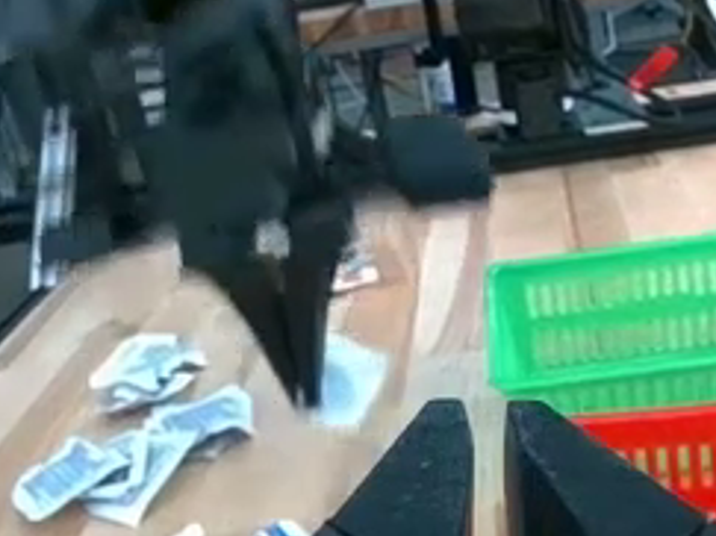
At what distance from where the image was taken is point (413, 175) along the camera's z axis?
372 mm

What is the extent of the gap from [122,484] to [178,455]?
28mm

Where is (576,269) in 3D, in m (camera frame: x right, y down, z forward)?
(0.101, 0.001, 0.436)

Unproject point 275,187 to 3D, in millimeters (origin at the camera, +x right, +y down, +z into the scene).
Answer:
(-29, -29, 351)

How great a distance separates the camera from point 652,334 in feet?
1.443

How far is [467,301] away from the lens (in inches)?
21.54

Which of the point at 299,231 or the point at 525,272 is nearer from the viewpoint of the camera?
the point at 299,231

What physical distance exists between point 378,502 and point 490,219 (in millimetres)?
593

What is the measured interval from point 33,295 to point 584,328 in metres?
0.418

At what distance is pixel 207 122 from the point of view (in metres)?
0.338

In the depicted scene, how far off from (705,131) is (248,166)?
0.495 m

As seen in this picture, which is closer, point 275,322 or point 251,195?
point 251,195

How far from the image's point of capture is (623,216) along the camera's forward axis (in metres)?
0.622

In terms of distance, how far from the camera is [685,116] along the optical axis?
73.8 centimetres

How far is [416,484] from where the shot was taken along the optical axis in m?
0.083

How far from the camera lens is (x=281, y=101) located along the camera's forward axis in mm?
339

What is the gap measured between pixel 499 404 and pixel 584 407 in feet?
0.314

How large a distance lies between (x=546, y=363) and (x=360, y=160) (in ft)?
0.439

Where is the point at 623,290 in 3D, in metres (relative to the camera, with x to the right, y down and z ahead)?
(0.123, 0.010, 0.437)

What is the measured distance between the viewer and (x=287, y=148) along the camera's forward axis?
1.123ft
